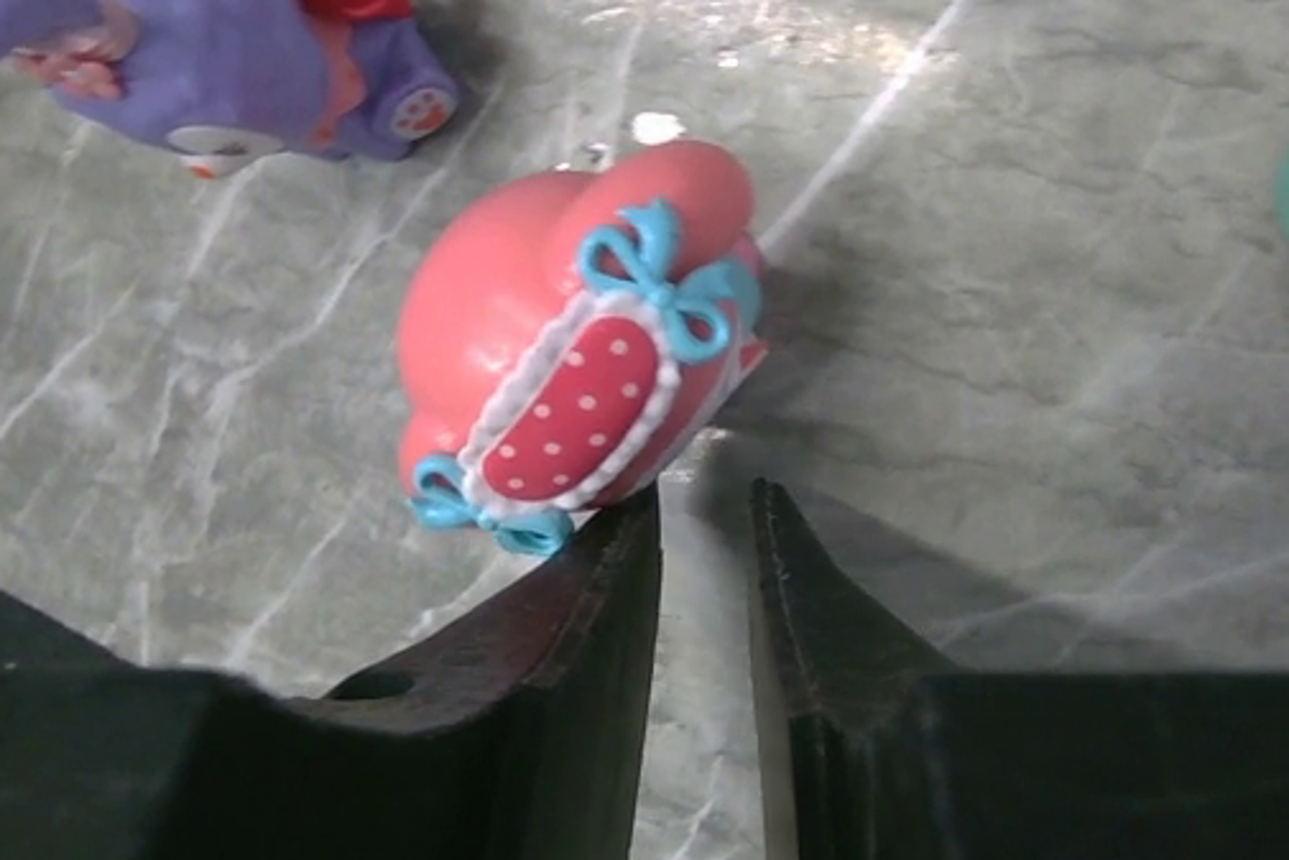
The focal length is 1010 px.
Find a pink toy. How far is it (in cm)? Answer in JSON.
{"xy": [578, 317], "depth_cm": 10.6}
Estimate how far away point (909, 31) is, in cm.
14.5
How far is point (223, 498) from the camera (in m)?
0.192
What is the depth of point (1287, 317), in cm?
13.3
